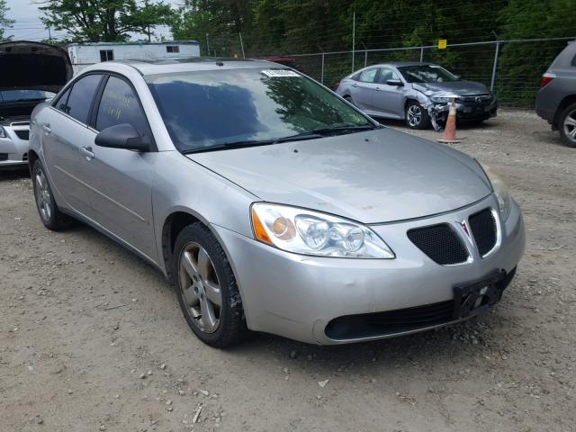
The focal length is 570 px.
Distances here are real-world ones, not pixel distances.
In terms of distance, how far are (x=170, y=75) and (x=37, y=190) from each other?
2503mm

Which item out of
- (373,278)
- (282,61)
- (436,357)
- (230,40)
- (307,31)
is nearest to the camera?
(373,278)

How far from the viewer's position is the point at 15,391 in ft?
9.64

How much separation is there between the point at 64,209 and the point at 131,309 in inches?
65.6

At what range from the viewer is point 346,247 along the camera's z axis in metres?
2.68

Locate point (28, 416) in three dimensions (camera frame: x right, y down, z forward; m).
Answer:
(-1.25, 0.97, 2.74)

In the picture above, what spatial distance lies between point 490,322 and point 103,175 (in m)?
2.76

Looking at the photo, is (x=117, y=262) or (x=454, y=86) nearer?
(x=117, y=262)

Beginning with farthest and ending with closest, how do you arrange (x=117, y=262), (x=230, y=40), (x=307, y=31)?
(x=230, y=40)
(x=307, y=31)
(x=117, y=262)

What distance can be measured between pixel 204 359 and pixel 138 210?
1.11 metres

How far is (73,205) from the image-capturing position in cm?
478

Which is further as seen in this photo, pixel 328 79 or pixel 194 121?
pixel 328 79

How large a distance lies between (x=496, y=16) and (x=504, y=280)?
19226mm

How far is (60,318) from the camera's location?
12.3 ft

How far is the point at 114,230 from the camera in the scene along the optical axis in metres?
4.14

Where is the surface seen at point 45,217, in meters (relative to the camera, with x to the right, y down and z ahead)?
(-2.39, 0.01, 5.59)

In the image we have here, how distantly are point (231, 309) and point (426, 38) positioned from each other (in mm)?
19824

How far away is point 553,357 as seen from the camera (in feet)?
9.99

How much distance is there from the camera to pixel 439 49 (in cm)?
1772

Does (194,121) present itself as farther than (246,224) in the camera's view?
Yes

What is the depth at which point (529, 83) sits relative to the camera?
1512cm

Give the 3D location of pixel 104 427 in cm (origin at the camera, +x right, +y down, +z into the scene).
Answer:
(-85, 98, 263)

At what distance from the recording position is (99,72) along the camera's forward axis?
15.0 feet
